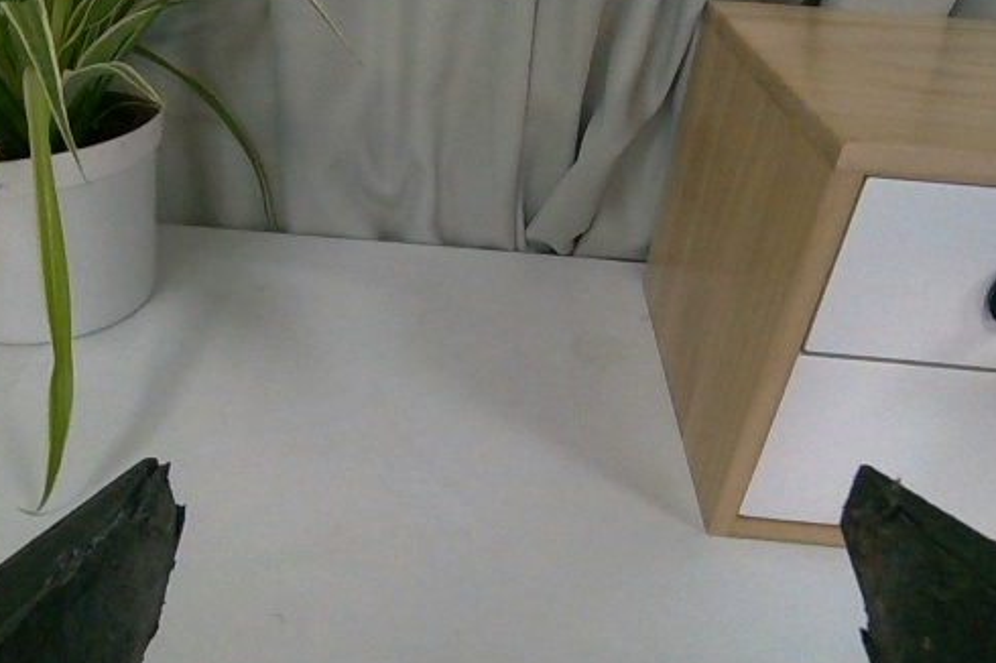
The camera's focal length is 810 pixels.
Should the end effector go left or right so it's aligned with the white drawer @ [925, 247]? right
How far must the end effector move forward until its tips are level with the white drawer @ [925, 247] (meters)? 0.207
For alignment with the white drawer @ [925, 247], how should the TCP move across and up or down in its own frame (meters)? 0.183 right, then 0.058 down
